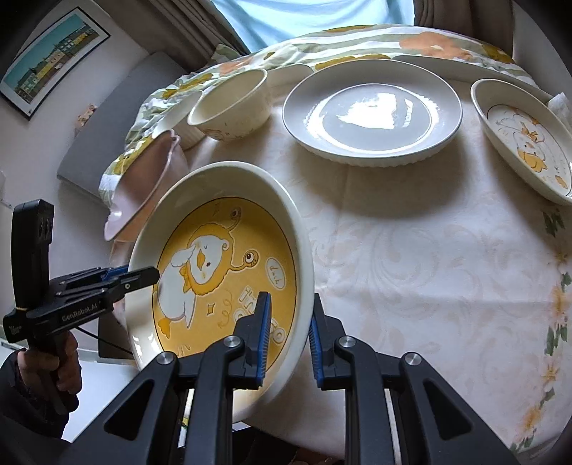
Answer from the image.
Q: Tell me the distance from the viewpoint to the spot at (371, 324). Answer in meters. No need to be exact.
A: 0.13 m.
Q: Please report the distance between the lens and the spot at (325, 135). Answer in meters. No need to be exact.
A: 0.20 m.
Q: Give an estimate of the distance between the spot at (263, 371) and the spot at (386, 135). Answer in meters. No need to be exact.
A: 0.21 m.
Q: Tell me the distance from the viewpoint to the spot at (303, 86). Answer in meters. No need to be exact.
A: 0.20 m.
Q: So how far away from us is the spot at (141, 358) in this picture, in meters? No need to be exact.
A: 0.14 m.
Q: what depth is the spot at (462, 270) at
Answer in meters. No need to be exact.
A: 0.11 m.
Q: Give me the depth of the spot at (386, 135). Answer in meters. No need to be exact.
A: 0.17 m.
